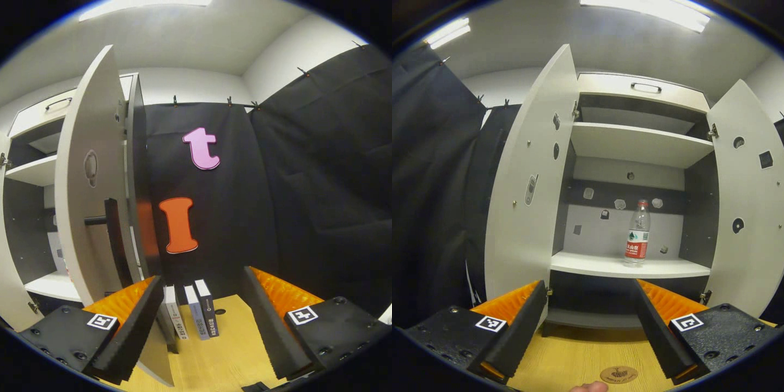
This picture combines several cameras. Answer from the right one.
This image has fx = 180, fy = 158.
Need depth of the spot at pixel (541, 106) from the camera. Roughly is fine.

240mm

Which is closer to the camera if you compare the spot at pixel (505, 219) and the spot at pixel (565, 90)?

the spot at pixel (505, 219)

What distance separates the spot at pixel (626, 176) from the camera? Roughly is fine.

709mm

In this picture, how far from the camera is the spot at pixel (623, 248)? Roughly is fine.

661mm

